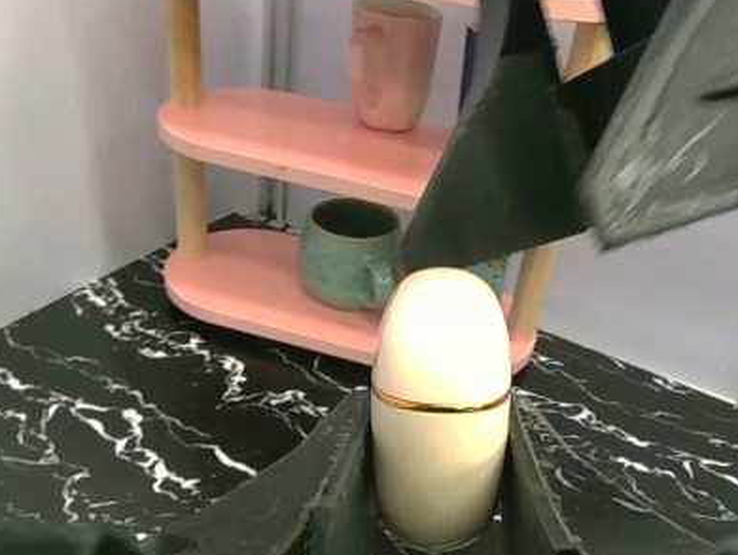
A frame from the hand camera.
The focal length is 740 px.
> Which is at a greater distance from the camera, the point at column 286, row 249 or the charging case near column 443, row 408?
The more distant is the point at column 286, row 249.
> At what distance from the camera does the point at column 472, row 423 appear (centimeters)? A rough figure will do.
It's roughly 11 cm from the lens.
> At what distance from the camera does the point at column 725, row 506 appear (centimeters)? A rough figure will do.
It's about 60 cm away.
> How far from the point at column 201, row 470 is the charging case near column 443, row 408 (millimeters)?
Somewhere around 524 mm.
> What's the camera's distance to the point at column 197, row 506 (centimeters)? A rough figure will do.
The camera is 56 cm from the point at column 197, row 506.
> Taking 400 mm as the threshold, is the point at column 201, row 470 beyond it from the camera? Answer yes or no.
yes
